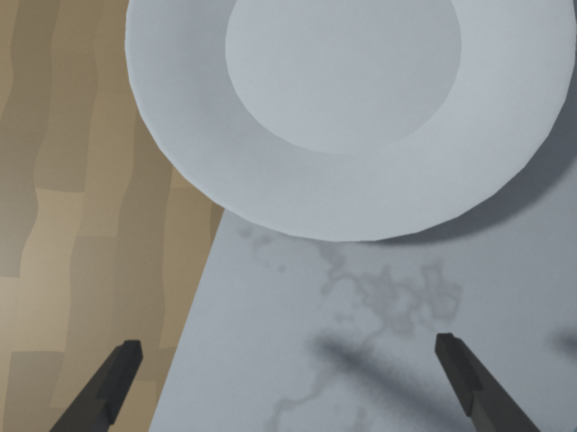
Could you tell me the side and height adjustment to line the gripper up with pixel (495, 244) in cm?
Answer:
9.6 centimeters right, 0.9 centimeters up
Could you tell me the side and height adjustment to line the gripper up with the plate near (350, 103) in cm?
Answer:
3.1 centimeters right, 6.7 centimeters up
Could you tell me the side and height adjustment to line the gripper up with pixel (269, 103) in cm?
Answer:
0.8 centimeters left, 6.7 centimeters up
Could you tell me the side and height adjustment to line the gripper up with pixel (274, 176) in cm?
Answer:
0.6 centimeters left, 3.8 centimeters up
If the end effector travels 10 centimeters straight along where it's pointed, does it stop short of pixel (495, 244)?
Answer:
no
